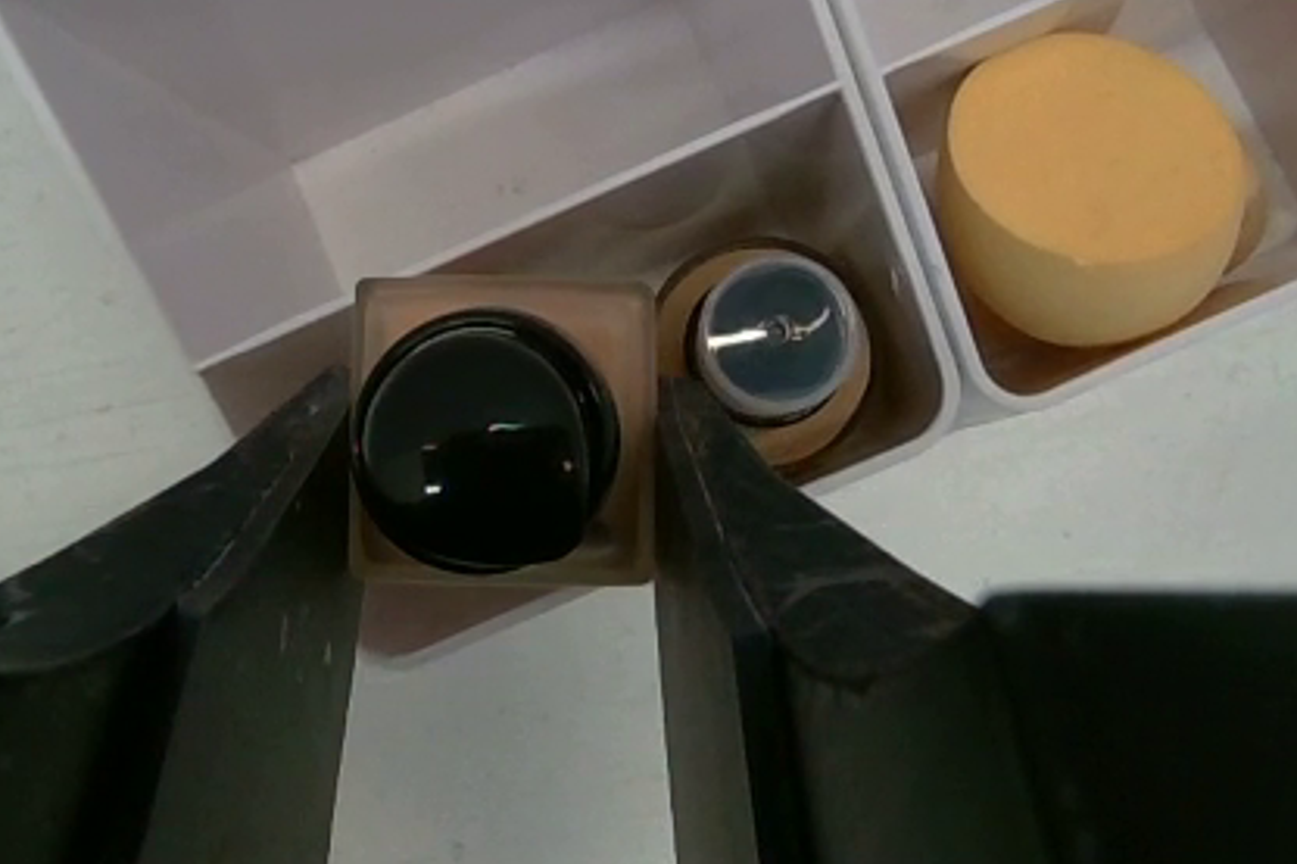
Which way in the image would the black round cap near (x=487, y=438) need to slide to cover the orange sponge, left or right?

right

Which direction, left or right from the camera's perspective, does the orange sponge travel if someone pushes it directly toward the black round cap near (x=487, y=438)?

left

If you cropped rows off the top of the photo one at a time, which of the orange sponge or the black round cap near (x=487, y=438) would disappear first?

the orange sponge

